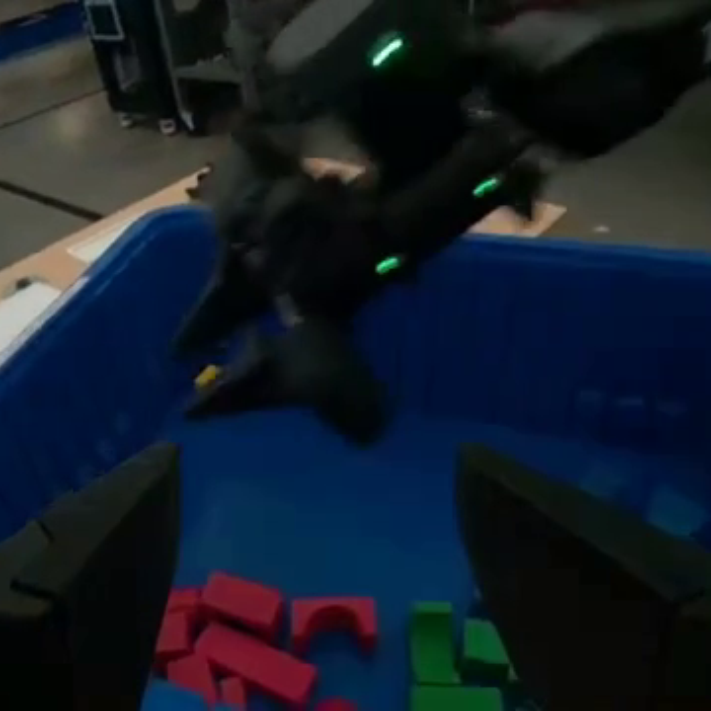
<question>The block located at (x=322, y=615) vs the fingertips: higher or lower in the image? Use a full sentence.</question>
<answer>In the image, the block located at (x=322, y=615) appears lower than the fingertips.</answer>
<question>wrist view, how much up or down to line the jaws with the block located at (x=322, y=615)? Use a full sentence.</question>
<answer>The tool-frame vertical offset from the gripper line to the block located at (x=322, y=615) comes out to 11.4in down.</answer>
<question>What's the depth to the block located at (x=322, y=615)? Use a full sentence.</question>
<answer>The range from the camera to the block located at (x=322, y=615) is 19.0in.</answer>
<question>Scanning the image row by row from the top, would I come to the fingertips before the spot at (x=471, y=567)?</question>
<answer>Yes.</answer>
